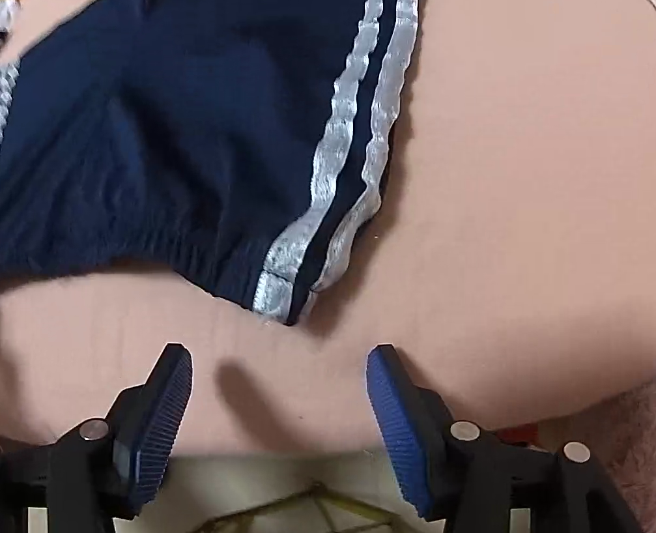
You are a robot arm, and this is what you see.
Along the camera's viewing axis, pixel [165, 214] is 152mm out.
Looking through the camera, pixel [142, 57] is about 194mm away.
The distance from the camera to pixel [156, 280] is 160mm.
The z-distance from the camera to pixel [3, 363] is 167mm.
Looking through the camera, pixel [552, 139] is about 140mm away.
